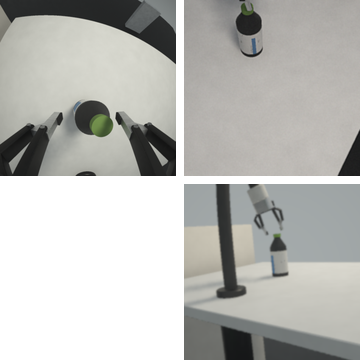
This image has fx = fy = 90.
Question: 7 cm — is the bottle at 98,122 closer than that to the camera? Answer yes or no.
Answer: No

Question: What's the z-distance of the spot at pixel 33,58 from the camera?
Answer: I'd say 25.7 cm.

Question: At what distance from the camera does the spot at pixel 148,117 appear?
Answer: Approximately 31.6 cm.

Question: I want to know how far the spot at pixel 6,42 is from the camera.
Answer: It's about 23.7 cm away.

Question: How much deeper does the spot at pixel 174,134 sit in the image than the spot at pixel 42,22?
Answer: I'd say 8.4 cm.

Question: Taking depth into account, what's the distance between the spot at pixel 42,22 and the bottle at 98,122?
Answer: Around 42.1 cm.

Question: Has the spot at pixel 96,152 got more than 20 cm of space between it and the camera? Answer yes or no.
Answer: Yes

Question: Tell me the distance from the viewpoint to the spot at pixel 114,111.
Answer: I'd say 28.9 cm.

